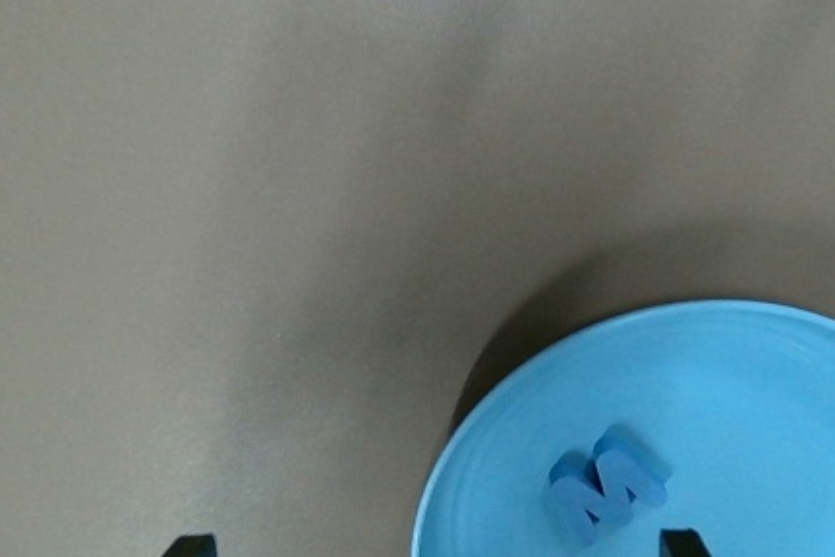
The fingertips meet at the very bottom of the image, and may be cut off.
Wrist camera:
**The blue plate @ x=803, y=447: nearer than 40 cm to the end effector's fingertips? True or false?**
true

